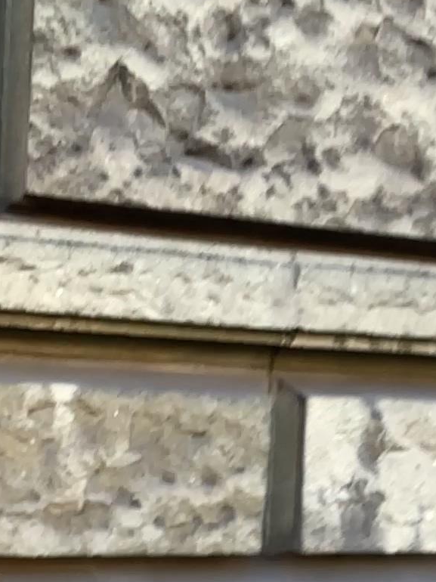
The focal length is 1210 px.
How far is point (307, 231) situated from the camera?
1.90 m

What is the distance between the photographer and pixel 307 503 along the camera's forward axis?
187 cm

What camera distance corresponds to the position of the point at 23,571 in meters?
1.74

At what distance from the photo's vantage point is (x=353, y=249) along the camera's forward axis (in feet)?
6.27

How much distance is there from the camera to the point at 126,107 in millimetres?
1822

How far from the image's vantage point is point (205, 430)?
1821 mm

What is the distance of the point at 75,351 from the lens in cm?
182

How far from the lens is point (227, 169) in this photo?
1.85 meters

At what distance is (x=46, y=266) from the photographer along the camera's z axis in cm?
173
